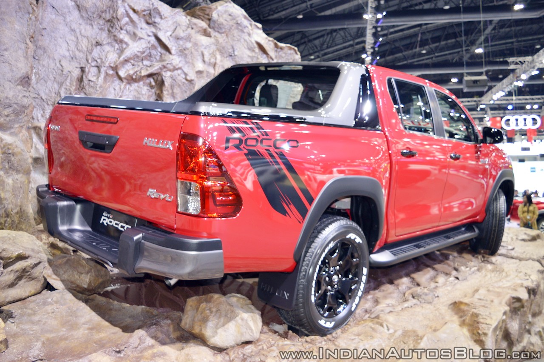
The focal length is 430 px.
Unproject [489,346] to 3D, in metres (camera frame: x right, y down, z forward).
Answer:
(1.35, 1.03, 2.64)

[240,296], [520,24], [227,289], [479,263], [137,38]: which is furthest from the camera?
[520,24]

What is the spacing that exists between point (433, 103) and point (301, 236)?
1.95 metres

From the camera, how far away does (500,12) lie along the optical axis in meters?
13.3

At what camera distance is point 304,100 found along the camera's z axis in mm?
3082

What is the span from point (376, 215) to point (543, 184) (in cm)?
1006

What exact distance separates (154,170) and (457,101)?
3071 mm

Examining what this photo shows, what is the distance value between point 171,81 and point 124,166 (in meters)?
4.97

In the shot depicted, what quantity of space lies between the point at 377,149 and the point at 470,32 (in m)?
19.4

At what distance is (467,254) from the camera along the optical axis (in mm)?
4695

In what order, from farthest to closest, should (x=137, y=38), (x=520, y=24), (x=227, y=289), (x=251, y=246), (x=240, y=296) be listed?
(x=520, y=24)
(x=137, y=38)
(x=227, y=289)
(x=240, y=296)
(x=251, y=246)

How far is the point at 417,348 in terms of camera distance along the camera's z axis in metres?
2.52

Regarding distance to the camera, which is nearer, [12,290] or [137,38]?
[12,290]

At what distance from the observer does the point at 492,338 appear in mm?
2707

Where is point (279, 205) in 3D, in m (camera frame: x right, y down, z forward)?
(0.04, 0.13, 2.17)

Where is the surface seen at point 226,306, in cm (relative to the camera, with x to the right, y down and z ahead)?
(-27, 75, 255)

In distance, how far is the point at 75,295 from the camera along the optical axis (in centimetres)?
295

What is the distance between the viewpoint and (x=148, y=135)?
2.08 meters

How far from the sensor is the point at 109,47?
618 centimetres

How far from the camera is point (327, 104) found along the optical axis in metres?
2.58

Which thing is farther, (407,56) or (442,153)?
(407,56)

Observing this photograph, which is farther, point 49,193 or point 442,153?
point 442,153

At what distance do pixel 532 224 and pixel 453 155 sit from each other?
5.05m
